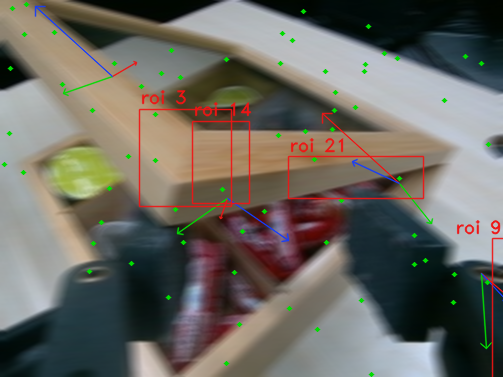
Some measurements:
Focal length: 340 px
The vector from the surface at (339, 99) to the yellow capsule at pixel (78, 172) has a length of 22 cm.
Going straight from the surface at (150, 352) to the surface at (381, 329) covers 16 cm.
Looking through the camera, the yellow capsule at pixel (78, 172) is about 26 cm away.
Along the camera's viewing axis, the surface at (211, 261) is 20 cm out.
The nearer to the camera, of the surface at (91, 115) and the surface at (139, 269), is the surface at (139, 269).
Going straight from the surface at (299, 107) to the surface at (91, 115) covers 23 cm.
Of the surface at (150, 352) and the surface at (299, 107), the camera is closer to the surface at (150, 352).
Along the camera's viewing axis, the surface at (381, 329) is 24 cm out.
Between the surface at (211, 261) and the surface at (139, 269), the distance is 13 cm.
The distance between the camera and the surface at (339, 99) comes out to 29 cm.
